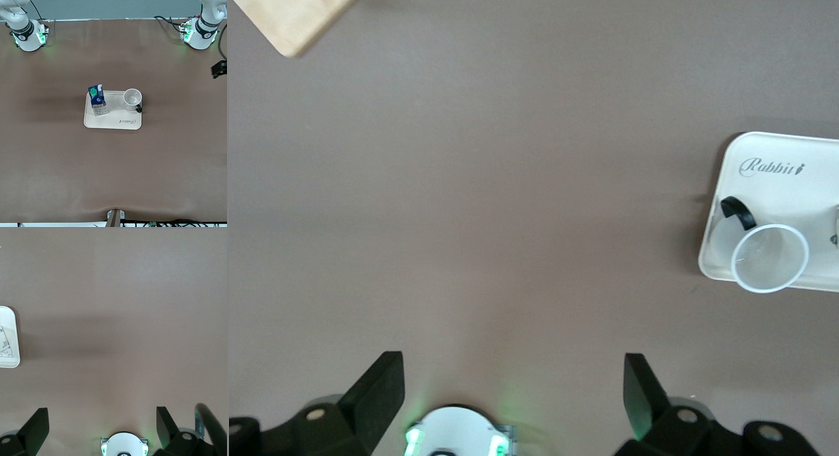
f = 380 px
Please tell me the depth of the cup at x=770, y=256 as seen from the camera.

0.533 m

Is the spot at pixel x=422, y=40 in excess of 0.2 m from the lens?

yes

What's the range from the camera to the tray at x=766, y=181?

0.525 m

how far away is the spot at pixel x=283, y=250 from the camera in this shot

0.600 m

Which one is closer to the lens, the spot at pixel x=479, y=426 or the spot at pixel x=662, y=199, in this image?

the spot at pixel x=662, y=199

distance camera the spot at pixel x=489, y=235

0.574 m

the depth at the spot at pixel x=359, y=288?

0.616 m

